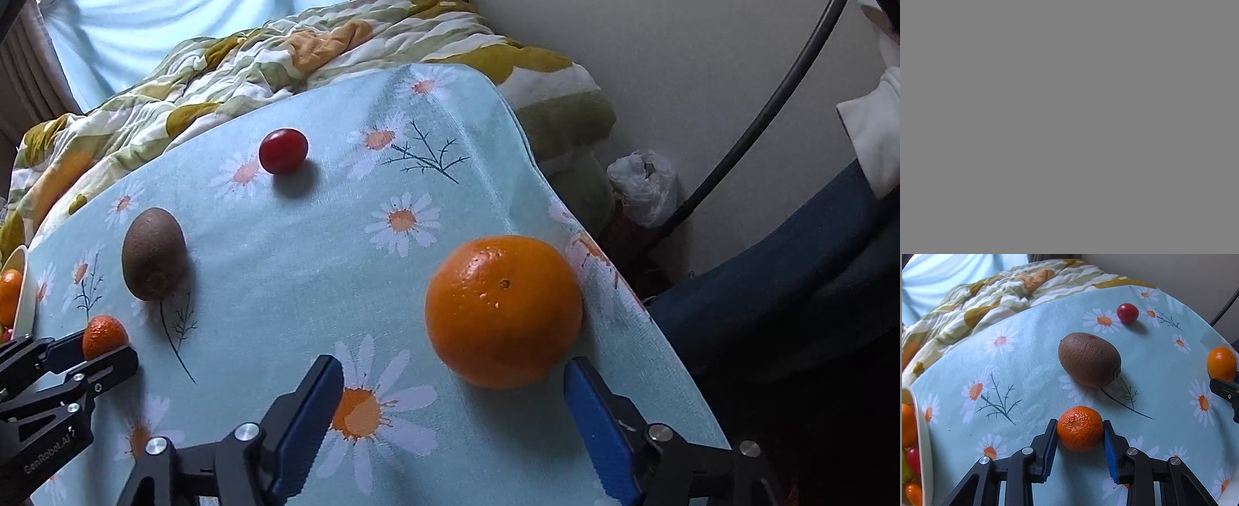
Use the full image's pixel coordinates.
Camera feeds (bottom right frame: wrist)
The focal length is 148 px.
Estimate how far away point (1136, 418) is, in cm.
13.4
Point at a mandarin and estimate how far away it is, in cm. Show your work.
Position in the image: (1079, 428)
Endpoints: (1056, 429), (1103, 429)
Apparent size = 1103 - 1056 = 47 px
True size: about 3.4 cm
Depth = focal length * true size / apparent size = 148 * 3.4 / 47 = 10.7 cm
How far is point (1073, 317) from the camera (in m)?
0.20
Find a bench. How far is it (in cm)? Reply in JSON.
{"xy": [1024, 373], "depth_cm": 15.1}
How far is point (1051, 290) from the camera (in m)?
0.57
